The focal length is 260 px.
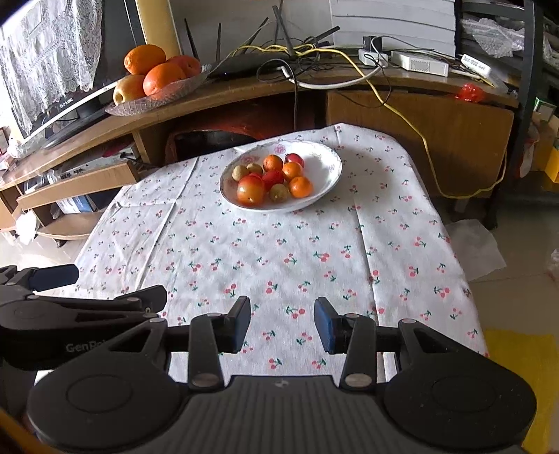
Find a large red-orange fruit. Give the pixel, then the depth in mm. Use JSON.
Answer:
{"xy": [250, 189], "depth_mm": 338}

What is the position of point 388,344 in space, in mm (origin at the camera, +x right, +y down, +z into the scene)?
(40, 38, 86)

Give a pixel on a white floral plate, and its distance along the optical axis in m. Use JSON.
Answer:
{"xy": [325, 164], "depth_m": 0.391}

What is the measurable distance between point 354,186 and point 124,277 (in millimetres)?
364

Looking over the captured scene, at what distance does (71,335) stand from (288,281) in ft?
0.741

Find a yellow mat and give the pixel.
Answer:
[524, 367]

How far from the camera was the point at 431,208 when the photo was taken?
310mm

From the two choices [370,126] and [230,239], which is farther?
[370,126]

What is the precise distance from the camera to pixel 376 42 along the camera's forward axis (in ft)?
1.378

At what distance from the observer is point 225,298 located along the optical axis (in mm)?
283

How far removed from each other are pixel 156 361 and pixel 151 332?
0.056 ft

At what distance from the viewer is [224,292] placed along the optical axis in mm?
289

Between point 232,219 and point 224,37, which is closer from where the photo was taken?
point 232,219

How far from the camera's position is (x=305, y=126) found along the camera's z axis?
58.2 cm

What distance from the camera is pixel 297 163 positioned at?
0.373 meters

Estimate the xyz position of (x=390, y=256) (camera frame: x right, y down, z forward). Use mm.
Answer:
(125, 16, 279)

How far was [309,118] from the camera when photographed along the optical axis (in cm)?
59.3

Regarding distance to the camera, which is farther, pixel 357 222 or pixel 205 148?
pixel 205 148

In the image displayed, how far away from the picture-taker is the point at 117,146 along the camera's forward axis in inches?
20.42

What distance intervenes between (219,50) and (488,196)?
829 mm
